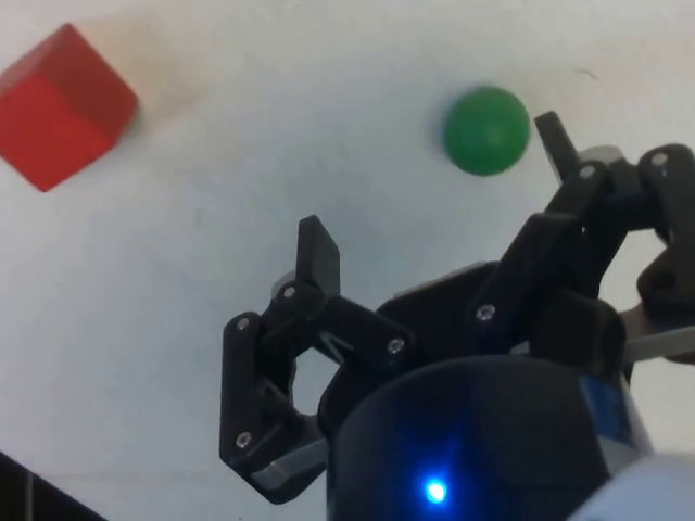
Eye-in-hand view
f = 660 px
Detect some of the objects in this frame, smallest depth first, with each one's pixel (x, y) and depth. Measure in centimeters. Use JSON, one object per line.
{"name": "red cube", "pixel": [63, 106], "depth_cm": 29.4}
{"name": "green ball", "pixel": [487, 130], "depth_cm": 31.4}

